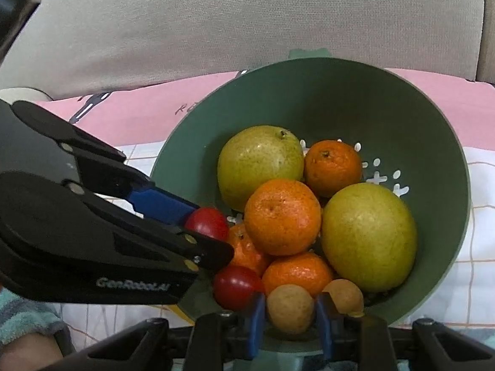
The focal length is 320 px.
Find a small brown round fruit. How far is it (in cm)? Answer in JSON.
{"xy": [290, 305], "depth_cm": 14.1}
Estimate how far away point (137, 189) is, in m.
0.167
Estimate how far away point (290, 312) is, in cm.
14.0
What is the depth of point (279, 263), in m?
0.196
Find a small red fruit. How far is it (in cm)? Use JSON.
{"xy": [207, 221], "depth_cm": 19.3}
